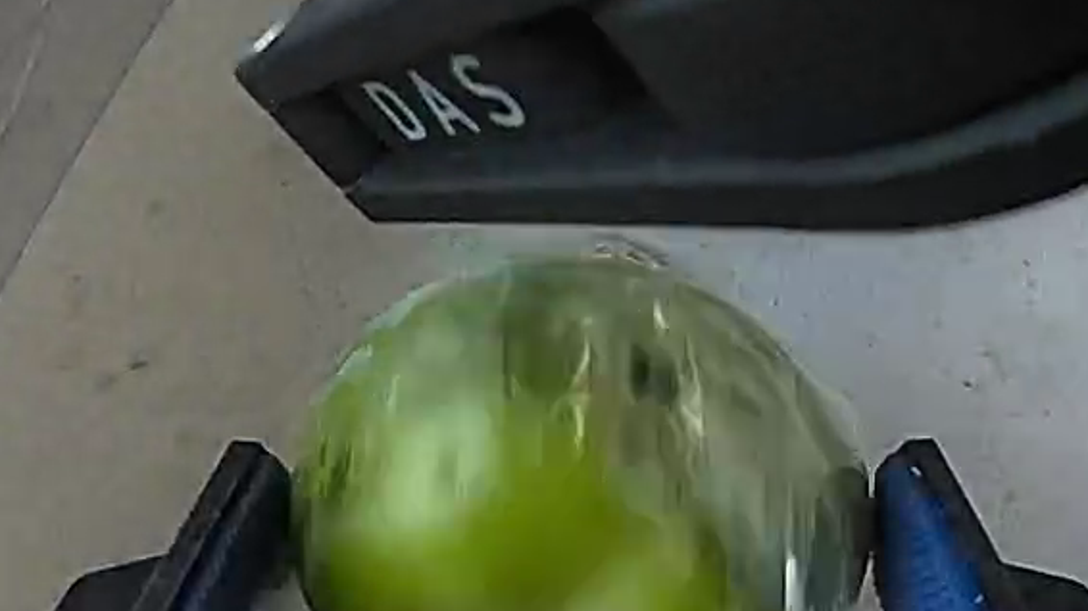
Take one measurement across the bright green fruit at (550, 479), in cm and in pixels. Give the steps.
Actual span ~ 4.6 cm
Edge pixels: (318, 401), (808, 566)
Span in the image = sqrt((808 - 318)**2 + (566 - 401)**2) = 517 px
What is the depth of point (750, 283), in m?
0.19
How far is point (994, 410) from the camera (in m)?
0.18
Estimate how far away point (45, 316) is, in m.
0.18
